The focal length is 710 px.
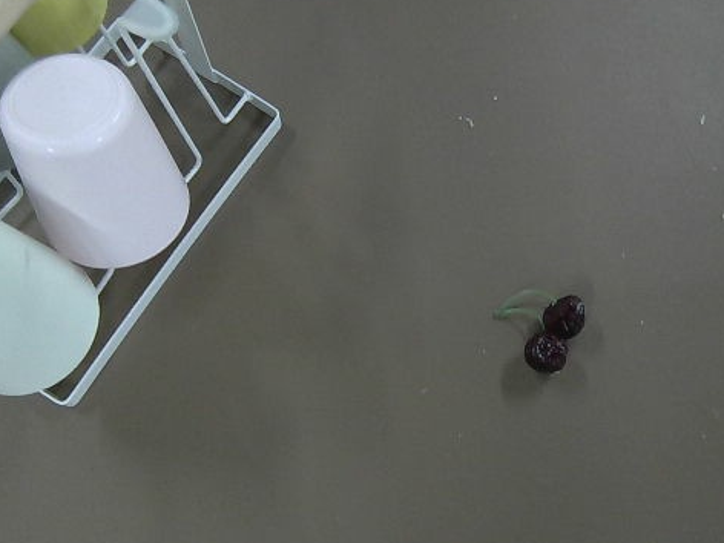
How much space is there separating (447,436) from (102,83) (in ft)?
0.88

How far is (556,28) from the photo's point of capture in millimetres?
506

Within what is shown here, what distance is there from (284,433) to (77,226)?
0.17 metres

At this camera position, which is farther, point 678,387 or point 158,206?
point 678,387

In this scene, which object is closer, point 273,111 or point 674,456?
point 674,456

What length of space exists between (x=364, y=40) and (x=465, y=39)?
0.07 m

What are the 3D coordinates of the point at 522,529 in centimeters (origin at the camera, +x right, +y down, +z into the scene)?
(9.4, 15.2, 41.1)

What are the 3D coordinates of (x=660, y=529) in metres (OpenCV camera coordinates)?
(0.178, 0.154, 0.413)

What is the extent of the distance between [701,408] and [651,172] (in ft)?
0.52

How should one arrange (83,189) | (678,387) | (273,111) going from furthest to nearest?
(273,111) > (678,387) > (83,189)

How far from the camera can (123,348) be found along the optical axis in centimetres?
43.6

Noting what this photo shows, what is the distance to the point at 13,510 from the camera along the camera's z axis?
40.9 cm

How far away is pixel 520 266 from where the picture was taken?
456mm

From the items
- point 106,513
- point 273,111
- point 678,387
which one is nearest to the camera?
point 106,513

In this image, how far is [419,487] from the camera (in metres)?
0.42

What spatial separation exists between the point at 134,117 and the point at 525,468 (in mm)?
290

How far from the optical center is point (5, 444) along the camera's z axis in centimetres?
41.9

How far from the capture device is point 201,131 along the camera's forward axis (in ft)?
1.57

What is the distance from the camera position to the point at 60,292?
13.03 inches

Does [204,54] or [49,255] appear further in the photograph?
[204,54]

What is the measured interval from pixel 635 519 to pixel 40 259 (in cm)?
35.4

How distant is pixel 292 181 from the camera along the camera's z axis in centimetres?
46.9

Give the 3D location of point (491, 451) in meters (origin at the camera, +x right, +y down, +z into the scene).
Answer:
(0.078, 0.109, 0.423)
